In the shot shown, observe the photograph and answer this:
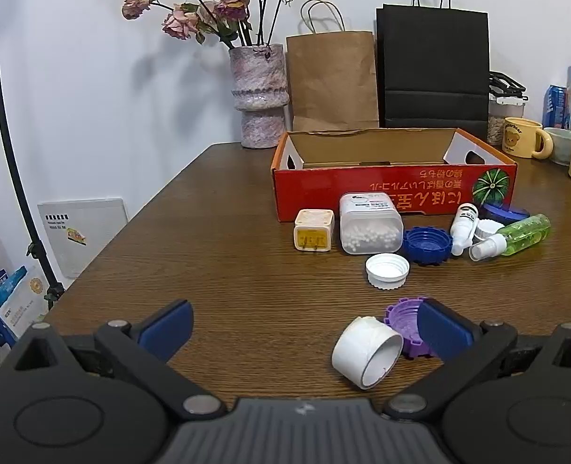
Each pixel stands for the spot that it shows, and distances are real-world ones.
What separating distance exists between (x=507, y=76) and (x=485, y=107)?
162 millimetres

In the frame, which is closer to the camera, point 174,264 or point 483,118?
point 174,264

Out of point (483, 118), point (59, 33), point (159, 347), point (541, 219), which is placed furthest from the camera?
point (59, 33)

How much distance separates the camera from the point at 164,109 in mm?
908

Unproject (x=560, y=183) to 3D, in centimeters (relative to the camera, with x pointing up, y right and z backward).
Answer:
(8.7, 51.8, -51.1)

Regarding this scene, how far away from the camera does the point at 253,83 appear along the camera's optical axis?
0.728m

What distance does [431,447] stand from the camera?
0.046 meters

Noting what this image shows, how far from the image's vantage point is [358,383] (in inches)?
8.25

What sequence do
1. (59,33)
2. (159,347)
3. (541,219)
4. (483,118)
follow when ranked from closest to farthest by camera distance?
(159,347), (541,219), (483,118), (59,33)

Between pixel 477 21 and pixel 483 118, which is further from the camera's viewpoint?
pixel 483 118

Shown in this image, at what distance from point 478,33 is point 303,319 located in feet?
2.433

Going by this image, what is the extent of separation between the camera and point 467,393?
5.9 cm

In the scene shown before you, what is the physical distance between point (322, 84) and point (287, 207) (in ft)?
1.515

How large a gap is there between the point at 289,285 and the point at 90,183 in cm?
99.0

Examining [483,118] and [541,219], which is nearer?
[541,219]

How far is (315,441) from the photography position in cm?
5.1

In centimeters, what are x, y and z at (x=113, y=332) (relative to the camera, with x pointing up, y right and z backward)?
(-2.9, -4.9, -8.9)

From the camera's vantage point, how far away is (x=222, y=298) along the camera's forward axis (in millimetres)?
331

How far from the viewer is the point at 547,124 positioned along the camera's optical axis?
2.500ft

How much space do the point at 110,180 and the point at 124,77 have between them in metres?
0.335

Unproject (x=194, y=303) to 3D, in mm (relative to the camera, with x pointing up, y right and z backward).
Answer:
(-69, -87, -326)

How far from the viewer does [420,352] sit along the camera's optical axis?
0.768ft

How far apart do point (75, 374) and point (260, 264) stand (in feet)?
1.032
